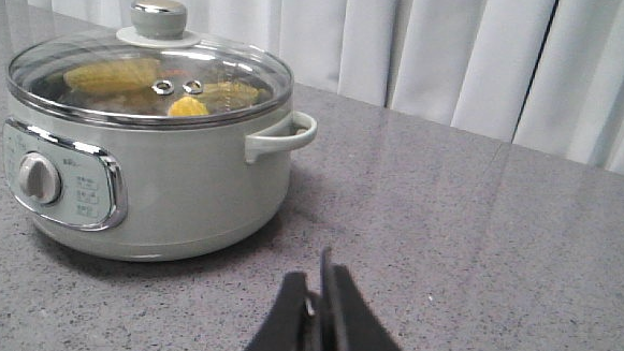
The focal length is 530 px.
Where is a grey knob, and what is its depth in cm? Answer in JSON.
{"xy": [157, 17], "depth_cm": 44.1}
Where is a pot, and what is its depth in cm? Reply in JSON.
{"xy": [153, 132], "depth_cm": 37.2}
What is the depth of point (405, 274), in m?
0.474
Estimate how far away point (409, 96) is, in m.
0.826
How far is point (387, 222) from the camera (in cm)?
54.7
